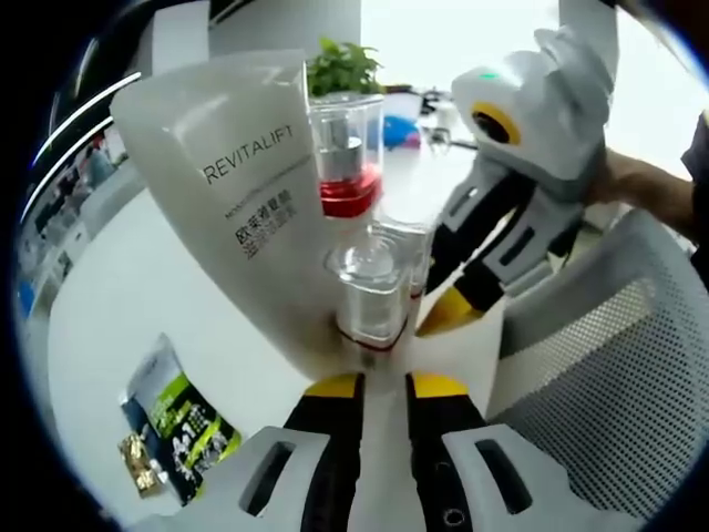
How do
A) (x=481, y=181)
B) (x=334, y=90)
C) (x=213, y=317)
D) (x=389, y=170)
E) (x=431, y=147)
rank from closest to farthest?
(x=481, y=181)
(x=213, y=317)
(x=389, y=170)
(x=431, y=147)
(x=334, y=90)

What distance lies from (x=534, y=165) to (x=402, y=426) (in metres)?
0.18

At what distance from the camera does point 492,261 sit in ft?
0.39

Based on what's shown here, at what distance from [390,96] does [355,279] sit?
58.7 cm

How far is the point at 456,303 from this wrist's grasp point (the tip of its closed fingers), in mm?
59

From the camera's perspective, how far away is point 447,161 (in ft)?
1.50

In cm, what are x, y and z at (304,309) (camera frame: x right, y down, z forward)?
(-2.6, 1.3, 8.1)

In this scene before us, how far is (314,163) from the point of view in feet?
0.23

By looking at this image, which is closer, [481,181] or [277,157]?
[277,157]

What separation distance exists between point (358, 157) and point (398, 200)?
9.93 inches

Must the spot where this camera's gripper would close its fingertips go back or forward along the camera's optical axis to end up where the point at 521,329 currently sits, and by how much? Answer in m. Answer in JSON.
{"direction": "forward", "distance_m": 0.057}

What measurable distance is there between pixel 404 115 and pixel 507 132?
1.662ft

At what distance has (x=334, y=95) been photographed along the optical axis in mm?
646

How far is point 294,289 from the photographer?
7.3 cm

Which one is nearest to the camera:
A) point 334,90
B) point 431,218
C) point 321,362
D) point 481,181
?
point 321,362

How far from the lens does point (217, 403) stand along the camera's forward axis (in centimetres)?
13.7

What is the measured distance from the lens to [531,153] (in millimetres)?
80

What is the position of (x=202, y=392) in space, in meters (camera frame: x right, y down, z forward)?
(-0.150, 0.103, 0.140)

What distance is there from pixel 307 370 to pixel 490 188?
0.491 ft

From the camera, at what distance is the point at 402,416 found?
0.469 ft

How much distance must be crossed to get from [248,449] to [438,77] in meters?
2.30

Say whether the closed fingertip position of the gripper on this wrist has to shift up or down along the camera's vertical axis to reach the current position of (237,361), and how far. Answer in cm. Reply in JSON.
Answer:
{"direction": "down", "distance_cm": 2.6}

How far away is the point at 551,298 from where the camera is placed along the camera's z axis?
0.513 feet

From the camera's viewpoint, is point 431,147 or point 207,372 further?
point 431,147

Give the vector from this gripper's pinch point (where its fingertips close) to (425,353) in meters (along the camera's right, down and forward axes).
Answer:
(0.041, 0.013, 0.053)

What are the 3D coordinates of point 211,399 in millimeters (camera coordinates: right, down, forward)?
(-138, 105, 138)

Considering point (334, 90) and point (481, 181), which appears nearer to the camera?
point (481, 181)
